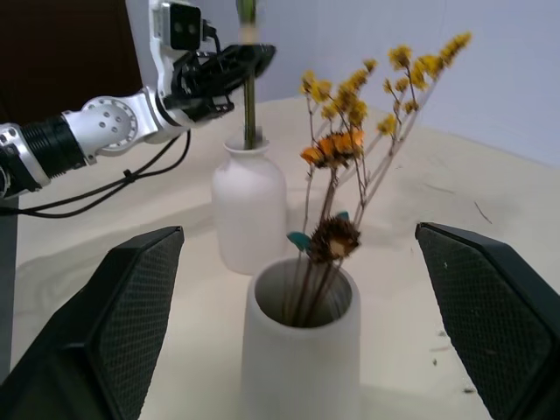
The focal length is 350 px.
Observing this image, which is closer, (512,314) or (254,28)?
(512,314)

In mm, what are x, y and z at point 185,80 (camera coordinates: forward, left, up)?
(318, 83, 119)

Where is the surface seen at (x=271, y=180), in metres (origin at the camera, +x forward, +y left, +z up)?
(0.326, 0.003, 0.027)

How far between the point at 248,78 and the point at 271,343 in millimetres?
225

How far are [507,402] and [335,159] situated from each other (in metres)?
0.141

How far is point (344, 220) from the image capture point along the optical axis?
0.164 m

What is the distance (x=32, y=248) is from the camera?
1.372 ft

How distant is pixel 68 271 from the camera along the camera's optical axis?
0.386m

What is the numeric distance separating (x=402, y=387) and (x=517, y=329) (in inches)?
9.21

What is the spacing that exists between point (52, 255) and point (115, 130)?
0.612 feet

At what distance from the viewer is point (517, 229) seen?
0.435 metres

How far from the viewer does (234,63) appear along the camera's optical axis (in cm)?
29.4

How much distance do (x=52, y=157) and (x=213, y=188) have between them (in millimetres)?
150

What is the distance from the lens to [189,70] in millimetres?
314

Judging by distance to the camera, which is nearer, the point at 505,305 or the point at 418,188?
the point at 505,305

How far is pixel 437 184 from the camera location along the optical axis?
53.7 centimetres

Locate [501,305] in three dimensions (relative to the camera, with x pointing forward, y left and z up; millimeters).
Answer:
(66, -44, -19)

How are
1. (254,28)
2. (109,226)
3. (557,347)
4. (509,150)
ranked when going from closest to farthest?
(557,347), (254,28), (109,226), (509,150)

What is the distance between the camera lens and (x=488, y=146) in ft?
2.170

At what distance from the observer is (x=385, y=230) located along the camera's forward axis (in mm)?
435

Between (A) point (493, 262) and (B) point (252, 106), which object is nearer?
(A) point (493, 262)

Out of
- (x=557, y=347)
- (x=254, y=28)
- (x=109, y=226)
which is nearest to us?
(x=557, y=347)

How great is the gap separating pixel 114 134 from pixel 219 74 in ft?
0.397
